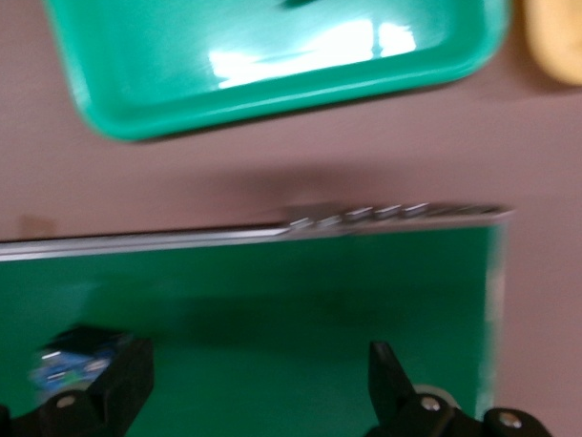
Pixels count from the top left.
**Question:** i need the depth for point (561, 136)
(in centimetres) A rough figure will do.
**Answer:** about 23 cm

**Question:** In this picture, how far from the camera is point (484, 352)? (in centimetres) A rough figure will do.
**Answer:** about 21 cm

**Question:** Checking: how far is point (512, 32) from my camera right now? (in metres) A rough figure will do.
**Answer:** about 0.22 m

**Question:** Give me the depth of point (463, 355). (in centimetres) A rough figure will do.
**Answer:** about 20 cm

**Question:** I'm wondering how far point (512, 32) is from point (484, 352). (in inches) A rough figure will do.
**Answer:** about 7 in

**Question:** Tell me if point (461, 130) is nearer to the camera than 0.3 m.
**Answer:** yes

